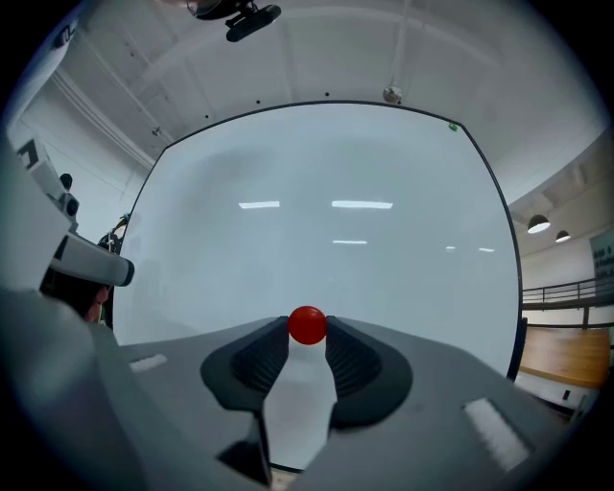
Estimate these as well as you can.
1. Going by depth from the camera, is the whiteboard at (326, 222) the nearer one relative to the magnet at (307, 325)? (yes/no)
No
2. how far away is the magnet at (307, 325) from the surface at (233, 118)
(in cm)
58.3
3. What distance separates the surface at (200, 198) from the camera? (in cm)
25.9
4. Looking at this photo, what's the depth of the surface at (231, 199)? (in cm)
24.1
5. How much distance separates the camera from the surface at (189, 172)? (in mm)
298
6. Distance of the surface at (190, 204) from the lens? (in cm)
25.9
